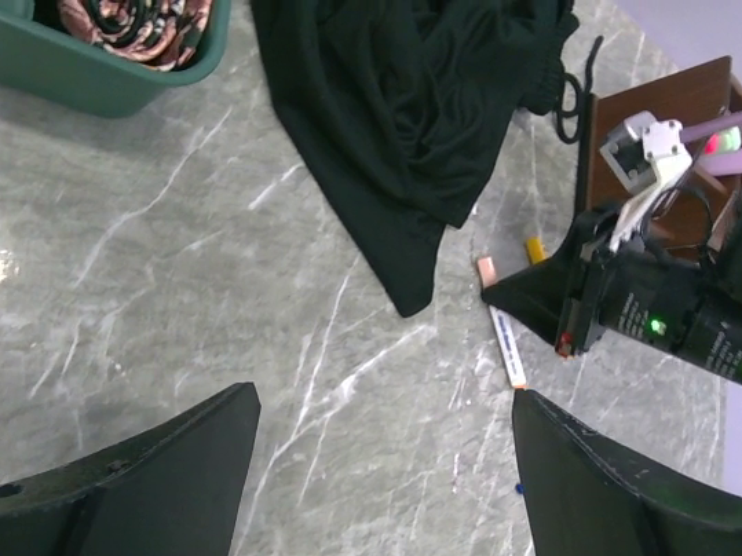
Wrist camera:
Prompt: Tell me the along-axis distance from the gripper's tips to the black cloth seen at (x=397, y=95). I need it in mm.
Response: Still 257 millimeters.

